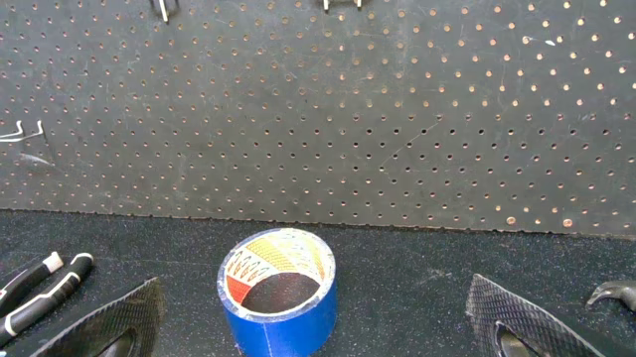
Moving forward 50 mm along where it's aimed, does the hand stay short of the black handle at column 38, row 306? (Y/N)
Y.
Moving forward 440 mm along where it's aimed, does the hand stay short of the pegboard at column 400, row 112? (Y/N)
N.
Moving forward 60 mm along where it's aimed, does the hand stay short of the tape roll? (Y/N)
Y.
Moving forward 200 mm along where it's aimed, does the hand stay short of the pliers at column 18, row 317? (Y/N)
N.
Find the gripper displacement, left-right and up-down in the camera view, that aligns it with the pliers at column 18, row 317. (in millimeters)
247 mm left, then 151 mm down.
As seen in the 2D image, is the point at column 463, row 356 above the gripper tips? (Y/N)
N.
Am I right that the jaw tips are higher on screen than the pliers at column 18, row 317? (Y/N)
Y.
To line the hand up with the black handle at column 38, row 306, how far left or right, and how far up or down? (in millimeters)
239 mm left, then 151 mm down.
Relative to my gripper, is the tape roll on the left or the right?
Left.
